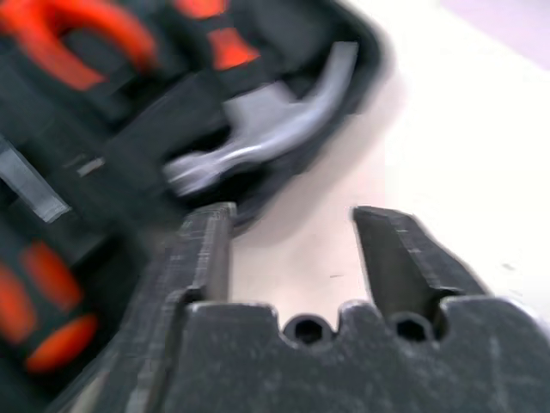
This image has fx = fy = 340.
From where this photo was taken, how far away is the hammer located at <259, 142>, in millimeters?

around 147 mm

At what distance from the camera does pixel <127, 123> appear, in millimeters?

around 155 mm

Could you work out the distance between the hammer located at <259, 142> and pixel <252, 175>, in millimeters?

around 15 mm

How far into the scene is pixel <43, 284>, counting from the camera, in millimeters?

around 128 mm

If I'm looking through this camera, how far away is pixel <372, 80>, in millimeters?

around 162 mm

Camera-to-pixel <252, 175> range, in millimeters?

around 150 mm

